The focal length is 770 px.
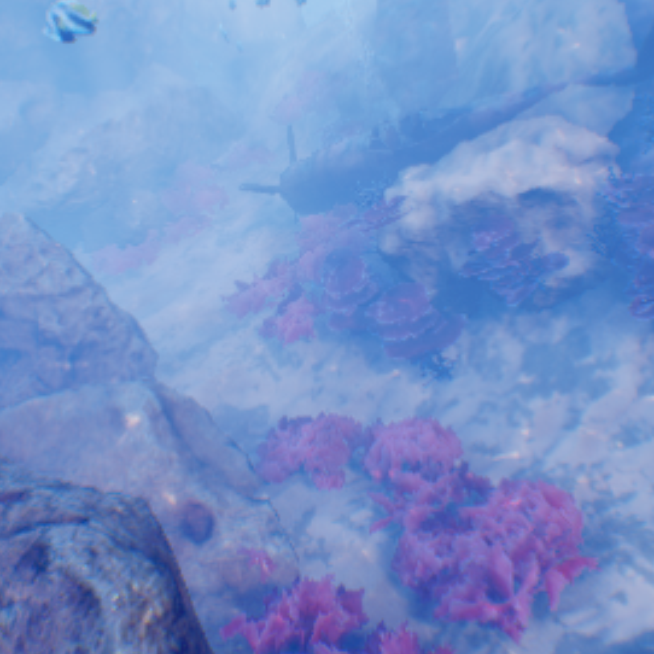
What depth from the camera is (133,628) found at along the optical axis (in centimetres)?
514

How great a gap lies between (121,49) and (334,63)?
6.98 metres

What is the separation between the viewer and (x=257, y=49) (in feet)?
105

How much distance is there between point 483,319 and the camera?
43.5 ft

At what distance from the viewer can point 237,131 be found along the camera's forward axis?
2656 cm

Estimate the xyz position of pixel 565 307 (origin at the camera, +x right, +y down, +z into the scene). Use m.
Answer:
(3.75, -0.38, 12.40)

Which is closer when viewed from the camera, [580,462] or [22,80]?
[580,462]

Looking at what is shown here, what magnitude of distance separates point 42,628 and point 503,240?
29.4 feet

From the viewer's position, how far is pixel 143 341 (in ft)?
46.9

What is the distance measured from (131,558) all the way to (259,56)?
30.0 m

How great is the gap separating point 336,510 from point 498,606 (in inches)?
111

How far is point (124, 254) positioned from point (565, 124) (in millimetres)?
12367

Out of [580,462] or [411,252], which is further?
[411,252]

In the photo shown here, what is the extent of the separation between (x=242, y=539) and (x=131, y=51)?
1948 cm

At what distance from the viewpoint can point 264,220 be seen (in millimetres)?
20306

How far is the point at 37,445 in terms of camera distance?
11.1 meters

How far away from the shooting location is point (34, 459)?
426 inches

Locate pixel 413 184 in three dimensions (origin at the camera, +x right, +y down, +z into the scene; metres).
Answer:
(1.52, -2.59, 13.53)

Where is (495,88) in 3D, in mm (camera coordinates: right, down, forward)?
(3231, -4657, 14522)

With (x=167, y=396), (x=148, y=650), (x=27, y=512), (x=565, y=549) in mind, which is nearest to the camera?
(x=148, y=650)

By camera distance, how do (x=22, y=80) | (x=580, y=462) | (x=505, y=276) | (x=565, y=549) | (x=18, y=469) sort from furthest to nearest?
(x=22, y=80) → (x=505, y=276) → (x=580, y=462) → (x=565, y=549) → (x=18, y=469)

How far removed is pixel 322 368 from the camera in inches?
553

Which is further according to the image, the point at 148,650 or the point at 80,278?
the point at 80,278
